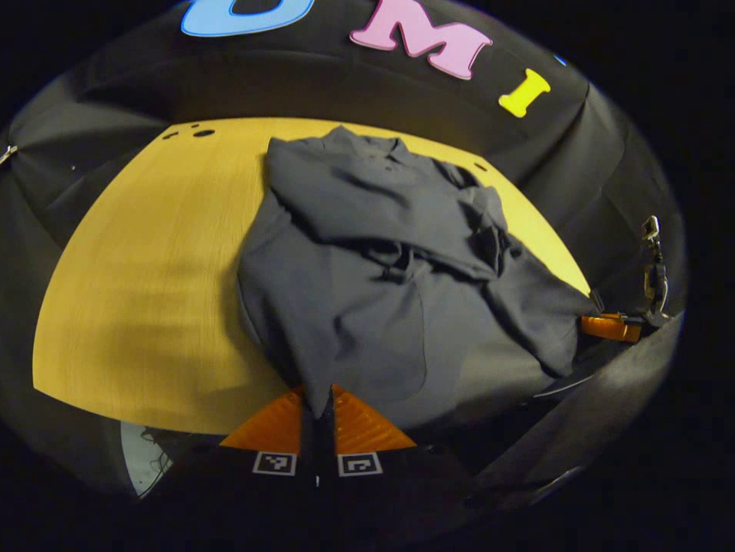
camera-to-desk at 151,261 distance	19.8 centimeters.
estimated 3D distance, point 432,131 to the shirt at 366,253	70.2 centimeters.
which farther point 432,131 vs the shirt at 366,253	Point 432,131.
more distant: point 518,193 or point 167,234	Point 518,193.
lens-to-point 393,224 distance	25.6 centimeters.
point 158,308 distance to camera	17.3 centimeters.
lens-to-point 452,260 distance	25.1 centimeters.
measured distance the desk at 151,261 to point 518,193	102.5 centimeters.
